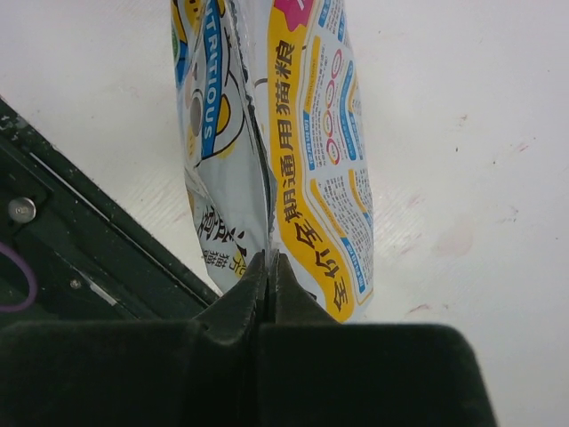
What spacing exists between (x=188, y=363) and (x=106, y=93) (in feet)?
1.411

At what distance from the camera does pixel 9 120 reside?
1.277 ft

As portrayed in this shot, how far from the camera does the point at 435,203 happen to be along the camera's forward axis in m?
0.423

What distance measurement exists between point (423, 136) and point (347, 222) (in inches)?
9.12

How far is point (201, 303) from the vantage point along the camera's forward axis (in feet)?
1.381

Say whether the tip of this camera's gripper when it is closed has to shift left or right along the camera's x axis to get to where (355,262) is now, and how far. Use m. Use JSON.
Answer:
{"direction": "right", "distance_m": 0.052}

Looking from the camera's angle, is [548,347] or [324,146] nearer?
[324,146]

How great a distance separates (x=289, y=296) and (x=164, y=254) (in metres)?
0.350

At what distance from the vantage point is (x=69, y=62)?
385 millimetres

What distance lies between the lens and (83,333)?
0.111ft

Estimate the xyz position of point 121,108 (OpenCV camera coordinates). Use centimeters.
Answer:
(-18.7, -12.0, 39.2)

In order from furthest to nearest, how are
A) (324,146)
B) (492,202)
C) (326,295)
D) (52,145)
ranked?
(492,202)
(52,145)
(324,146)
(326,295)

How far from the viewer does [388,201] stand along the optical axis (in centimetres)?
41.9

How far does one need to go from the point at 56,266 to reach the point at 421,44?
1.637 ft

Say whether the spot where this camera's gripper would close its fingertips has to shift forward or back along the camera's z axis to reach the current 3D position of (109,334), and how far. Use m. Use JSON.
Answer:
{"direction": "back", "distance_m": 0.115}

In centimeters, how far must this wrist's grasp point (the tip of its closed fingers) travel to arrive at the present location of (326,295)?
6.5

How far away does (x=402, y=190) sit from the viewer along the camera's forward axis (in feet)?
1.375

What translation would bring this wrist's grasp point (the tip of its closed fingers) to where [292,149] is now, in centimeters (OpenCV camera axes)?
(1.0, -5.8, 5.4)

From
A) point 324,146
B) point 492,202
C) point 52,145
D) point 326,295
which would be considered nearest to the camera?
point 326,295

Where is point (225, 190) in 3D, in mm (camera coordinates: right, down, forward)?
(-33, -13, 186)

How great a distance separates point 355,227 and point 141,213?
26.6 centimetres

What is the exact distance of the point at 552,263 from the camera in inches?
17.27

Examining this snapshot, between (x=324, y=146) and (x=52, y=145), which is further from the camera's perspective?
(x=52, y=145)

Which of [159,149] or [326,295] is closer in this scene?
[326,295]

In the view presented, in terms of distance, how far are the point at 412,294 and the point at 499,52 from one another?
307 mm

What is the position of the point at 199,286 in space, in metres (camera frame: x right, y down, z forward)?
(-0.105, 0.086, 0.418)

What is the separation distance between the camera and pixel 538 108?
0.419 m
